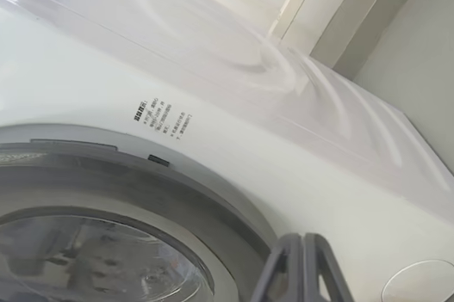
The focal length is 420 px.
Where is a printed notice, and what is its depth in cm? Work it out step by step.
Pixel: (166, 119)
Edges: (139, 105), (187, 128)
Span in the image = √((187 − 139)² + (128 − 105)²) = 53 px
Real span ≈ 4.6 cm
Depth = focal length × real span / span in the image = 420 × 4.6 / 53 = 36.5 cm
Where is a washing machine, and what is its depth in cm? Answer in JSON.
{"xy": [44, 146], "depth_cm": 34.6}
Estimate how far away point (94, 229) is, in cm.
46.2
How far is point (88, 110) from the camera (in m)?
0.365
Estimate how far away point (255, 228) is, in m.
0.409
